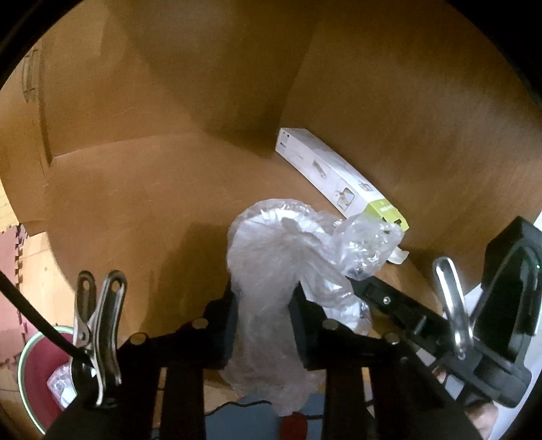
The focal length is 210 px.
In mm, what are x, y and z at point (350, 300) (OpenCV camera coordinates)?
(61, 48, 126)

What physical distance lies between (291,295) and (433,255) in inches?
8.19

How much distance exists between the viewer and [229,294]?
0.338 feet

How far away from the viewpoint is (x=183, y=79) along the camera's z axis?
20.1 centimetres

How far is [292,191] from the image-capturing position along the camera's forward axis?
23.4 centimetres

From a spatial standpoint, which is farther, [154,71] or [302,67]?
[302,67]

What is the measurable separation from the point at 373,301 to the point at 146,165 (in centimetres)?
24.6

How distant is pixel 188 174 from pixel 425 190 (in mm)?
267

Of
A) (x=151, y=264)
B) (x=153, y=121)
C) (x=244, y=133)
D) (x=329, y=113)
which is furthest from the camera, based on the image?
(x=244, y=133)

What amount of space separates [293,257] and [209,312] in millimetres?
61

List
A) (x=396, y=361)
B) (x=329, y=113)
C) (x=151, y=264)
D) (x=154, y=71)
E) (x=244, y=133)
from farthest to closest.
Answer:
(x=244, y=133)
(x=329, y=113)
(x=154, y=71)
(x=151, y=264)
(x=396, y=361)

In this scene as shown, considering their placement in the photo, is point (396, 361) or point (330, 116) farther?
point (330, 116)

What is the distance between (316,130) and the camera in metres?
0.287

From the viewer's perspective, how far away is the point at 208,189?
193mm

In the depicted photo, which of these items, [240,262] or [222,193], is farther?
[222,193]

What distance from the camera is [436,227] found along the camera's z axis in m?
0.179

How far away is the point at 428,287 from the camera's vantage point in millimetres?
192

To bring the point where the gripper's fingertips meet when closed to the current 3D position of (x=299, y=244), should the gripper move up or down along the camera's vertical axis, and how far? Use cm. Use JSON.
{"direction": "up", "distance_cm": 2.6}

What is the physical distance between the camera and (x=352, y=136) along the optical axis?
9.57 inches

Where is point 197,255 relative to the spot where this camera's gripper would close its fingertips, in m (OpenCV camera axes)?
(-0.045, -0.017, 0.012)

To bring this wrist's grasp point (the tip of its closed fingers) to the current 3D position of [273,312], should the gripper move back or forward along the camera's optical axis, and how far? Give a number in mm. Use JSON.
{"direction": "back", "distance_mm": 23}

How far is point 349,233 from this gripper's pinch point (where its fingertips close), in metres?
0.073

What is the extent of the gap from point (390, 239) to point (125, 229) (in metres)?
0.206

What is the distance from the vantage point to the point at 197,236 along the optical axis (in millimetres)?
154

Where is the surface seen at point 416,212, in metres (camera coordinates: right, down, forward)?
(0.188, -0.022, 0.198)

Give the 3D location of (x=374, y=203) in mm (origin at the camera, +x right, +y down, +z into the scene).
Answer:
(120, -28, 194)

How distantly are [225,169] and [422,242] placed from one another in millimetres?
254
